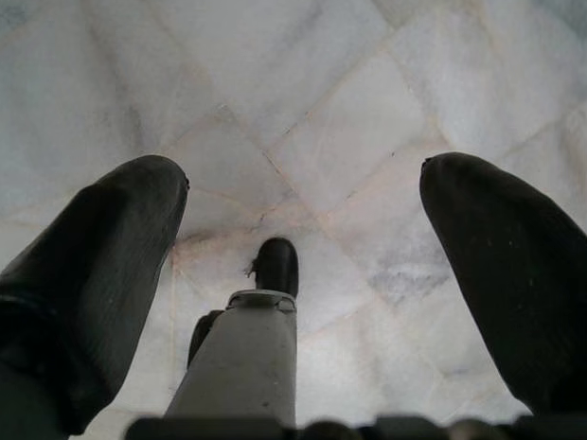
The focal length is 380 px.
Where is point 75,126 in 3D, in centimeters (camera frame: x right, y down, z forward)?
(-36.4, -15.7, 63.9)

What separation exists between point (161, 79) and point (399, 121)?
0.400 metres

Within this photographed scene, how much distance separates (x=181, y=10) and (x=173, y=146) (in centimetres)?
22.2

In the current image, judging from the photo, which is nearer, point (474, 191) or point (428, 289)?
point (474, 191)

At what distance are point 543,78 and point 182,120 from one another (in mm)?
605

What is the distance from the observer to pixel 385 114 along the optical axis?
63.3 centimetres

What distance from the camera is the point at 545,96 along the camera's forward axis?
629 millimetres

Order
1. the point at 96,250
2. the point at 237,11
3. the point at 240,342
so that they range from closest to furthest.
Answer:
the point at 96,250 < the point at 240,342 < the point at 237,11

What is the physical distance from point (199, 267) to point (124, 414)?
0.948 ft

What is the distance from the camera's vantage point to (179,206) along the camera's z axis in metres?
0.100

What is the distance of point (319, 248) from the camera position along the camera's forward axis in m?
0.646

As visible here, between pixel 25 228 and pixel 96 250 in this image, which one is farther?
pixel 25 228

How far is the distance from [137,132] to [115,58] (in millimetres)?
127

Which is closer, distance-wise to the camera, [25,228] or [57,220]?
[57,220]

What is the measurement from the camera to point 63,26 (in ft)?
2.064

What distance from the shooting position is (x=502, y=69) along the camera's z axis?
0.627 m

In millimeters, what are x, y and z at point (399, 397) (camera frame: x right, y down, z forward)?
(182, 307, 665)

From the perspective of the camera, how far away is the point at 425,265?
0.647 meters

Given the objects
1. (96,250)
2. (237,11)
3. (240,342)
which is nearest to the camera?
(96,250)

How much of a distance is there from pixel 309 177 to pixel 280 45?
0.222 metres

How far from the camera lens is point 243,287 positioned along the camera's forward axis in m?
0.643

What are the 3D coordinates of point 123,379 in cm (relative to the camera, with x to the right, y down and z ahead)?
(-3.4, 3.2, 7.8)

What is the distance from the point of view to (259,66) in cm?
62.9
